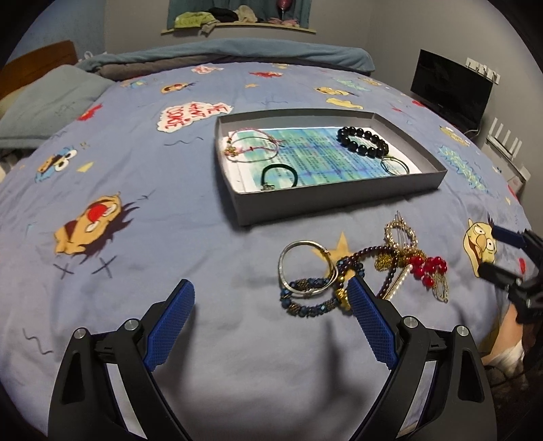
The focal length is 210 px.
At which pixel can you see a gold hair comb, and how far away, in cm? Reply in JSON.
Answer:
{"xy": [400, 233], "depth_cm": 18.2}

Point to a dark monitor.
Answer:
(451, 88)

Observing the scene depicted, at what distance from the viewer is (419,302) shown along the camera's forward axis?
14.5cm

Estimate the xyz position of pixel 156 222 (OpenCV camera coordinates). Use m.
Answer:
(-0.105, -0.001, 0.170)

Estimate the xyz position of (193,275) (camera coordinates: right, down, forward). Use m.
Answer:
(-0.057, 0.038, 0.142)

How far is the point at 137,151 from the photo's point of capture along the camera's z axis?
0.26 meters

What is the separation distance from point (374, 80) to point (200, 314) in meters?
1.30

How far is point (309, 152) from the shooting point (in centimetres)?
26.5

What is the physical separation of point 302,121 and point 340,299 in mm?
280

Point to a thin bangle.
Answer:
(393,165)

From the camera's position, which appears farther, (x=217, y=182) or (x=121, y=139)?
(x=121, y=139)

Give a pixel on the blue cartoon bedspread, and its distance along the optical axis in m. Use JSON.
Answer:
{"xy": [135, 237], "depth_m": 0.155}

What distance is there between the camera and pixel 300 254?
16.5 cm

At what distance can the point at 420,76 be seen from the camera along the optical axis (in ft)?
3.47

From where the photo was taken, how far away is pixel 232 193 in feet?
0.53

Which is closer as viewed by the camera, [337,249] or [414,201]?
[337,249]

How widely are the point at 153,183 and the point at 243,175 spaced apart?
4.20 inches

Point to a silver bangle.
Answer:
[307,267]

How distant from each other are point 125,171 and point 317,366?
0.30 meters

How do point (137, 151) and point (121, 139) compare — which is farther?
point (121, 139)

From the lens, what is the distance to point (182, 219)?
0.580ft

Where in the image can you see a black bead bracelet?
[362,141]

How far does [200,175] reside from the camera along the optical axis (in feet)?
0.73
